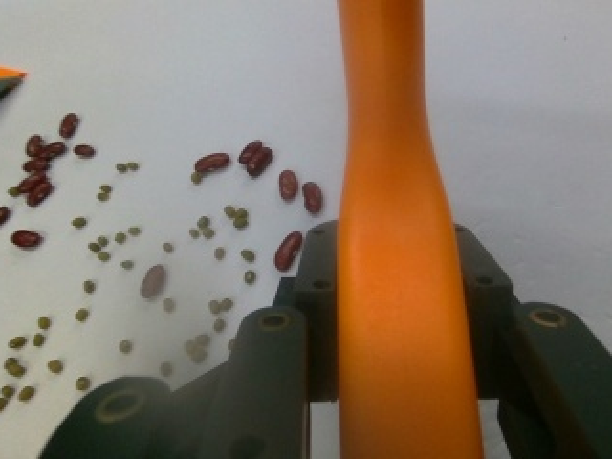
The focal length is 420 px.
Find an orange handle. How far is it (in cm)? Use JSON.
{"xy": [408, 398], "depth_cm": 6.5}
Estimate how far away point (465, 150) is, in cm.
18.2
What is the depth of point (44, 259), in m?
0.198
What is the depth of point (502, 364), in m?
0.074
